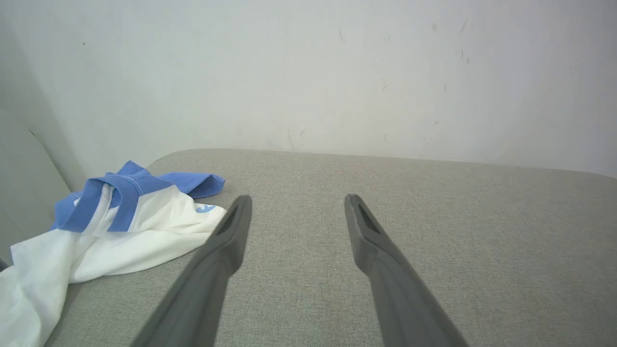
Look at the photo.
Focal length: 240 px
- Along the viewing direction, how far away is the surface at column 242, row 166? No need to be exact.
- about 46 centimeters
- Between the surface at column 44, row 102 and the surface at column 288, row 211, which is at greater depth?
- the surface at column 44, row 102
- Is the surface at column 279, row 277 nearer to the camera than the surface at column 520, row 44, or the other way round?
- the surface at column 279, row 277
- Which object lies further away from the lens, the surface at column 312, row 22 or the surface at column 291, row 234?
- the surface at column 312, row 22
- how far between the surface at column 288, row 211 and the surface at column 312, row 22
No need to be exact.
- about 44 centimeters
